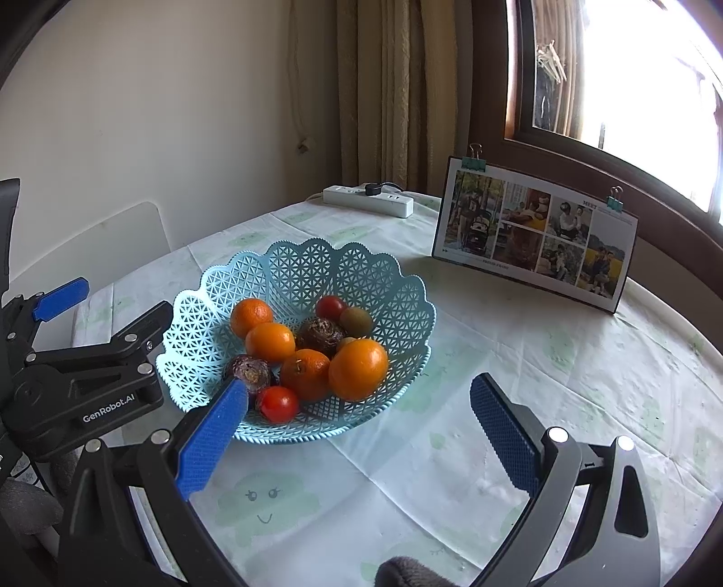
In the real scene, the light blue lattice basket near column 312, row 267 and the white power strip near column 368, row 201 are separated by two hundred seventy-two millimetres, point to point.
In the real scene, the clipped photo board near column 535, row 230 and the patterned pale cloth near column 519, row 361 are separated by one hundred eighty-two millimetres, point to point.
In the real scene, the point at column 386, row 328 and the point at column 216, row 240 are separated by three hundred fifty-two millimetres, point to point.
In the real scene, the point at column 511, row 305 and the point at column 376, row 421 are separated by two hundred twelve millimetres, point to point.
